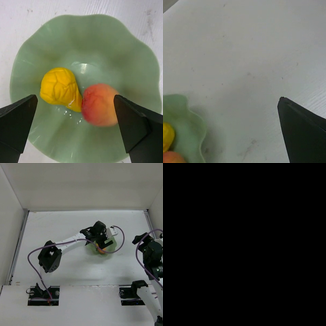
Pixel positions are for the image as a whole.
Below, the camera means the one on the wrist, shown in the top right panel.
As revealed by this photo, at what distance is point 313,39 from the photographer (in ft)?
1.324

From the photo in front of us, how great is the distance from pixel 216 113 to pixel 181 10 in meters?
0.331

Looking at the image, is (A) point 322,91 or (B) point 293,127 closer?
(B) point 293,127

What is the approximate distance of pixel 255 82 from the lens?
41.8 centimetres

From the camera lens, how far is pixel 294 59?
403 millimetres

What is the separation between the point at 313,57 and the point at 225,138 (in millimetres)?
219

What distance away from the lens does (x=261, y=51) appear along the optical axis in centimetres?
43.6

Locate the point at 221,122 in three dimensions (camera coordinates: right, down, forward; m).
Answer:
(-0.045, 0.080, 0.415)

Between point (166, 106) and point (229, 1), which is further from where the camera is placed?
point (229, 1)

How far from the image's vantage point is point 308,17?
424mm

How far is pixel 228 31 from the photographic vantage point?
48.9 centimetres

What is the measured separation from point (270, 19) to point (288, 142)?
368 millimetres

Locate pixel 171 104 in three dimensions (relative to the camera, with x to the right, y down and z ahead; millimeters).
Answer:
(-146, 46, 412)

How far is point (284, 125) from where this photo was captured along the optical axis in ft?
0.449

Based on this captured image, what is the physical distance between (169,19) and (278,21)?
322mm

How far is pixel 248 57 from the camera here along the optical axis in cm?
44.3

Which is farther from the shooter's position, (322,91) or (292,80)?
(292,80)

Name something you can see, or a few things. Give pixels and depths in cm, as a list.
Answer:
- bowl (192, 128): 42.0 cm
